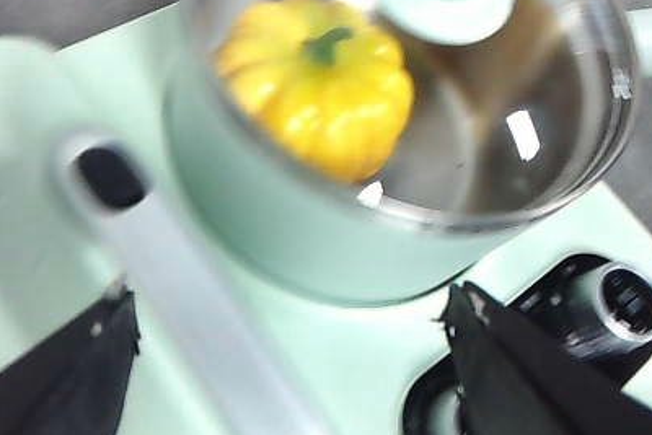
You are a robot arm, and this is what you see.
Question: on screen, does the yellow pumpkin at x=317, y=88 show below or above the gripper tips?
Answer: above

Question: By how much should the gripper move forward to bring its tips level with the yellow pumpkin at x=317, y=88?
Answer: 143 mm

